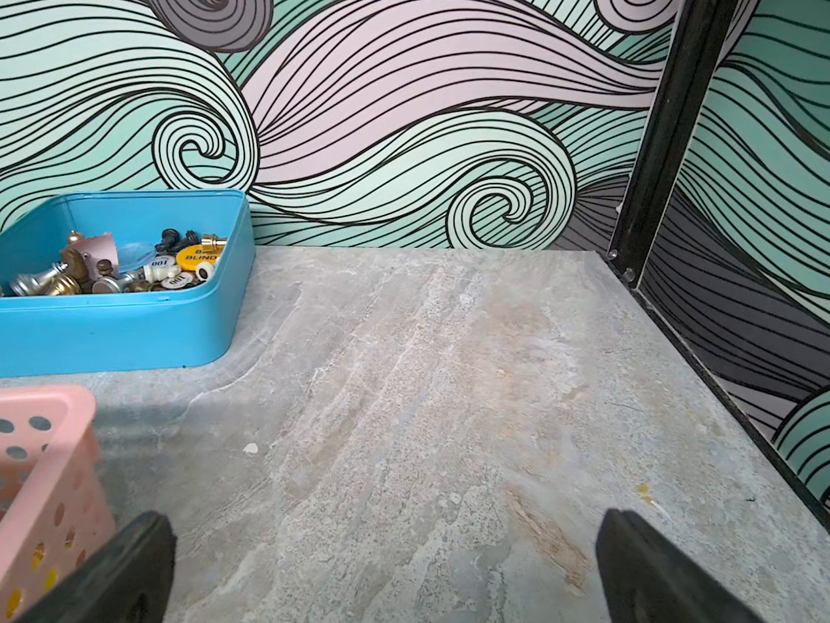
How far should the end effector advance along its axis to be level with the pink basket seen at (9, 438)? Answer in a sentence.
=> The pink basket seen at (9, 438) lies ahead of the gripper tips, along the gripper axis, by 78 millimeters.
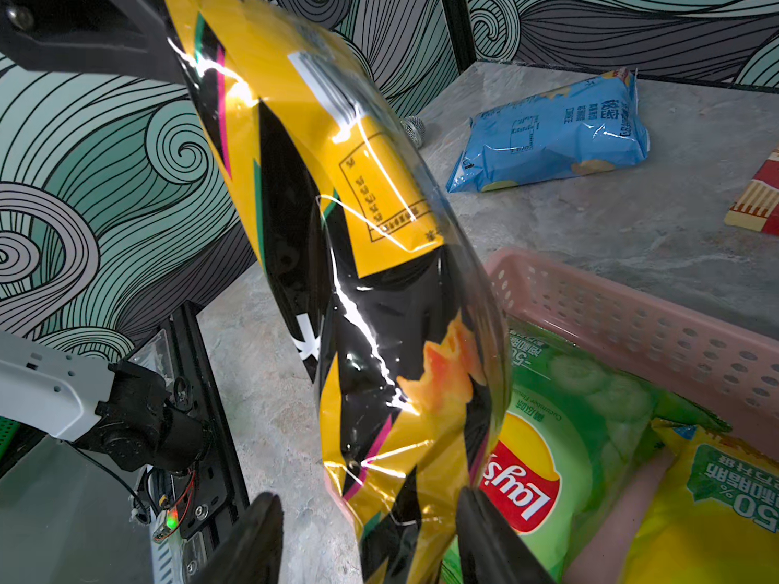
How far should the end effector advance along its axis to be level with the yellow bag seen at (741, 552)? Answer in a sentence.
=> The yellow bag seen at (741, 552) lies ahead of the gripper tips, along the gripper axis, by 44 millimeters.
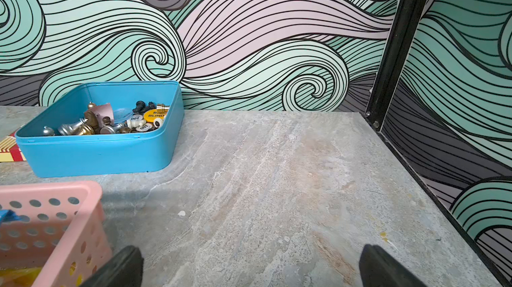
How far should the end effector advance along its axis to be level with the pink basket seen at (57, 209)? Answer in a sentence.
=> The pink basket seen at (57, 209) lies ahead of the gripper tips, along the gripper axis, by 78 millimeters.
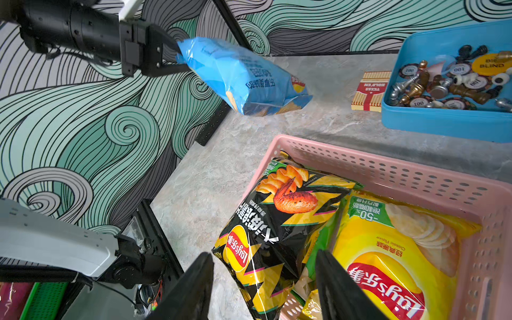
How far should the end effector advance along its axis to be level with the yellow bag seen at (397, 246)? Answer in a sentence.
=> The yellow bag seen at (397, 246) lies ahead of the gripper tips, along the gripper axis, by 92 millimeters.
